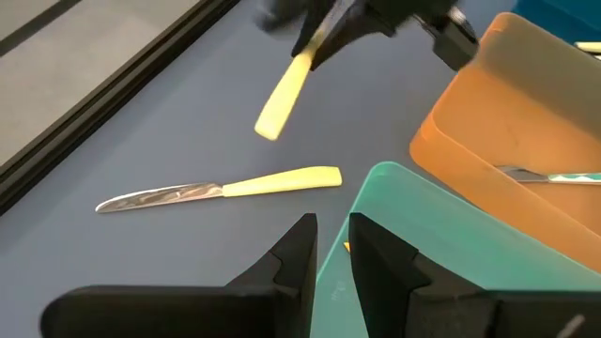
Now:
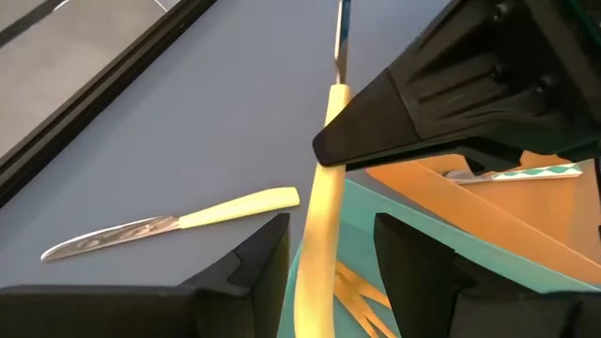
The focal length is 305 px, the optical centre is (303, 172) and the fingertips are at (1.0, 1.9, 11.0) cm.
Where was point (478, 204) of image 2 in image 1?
[528, 198]
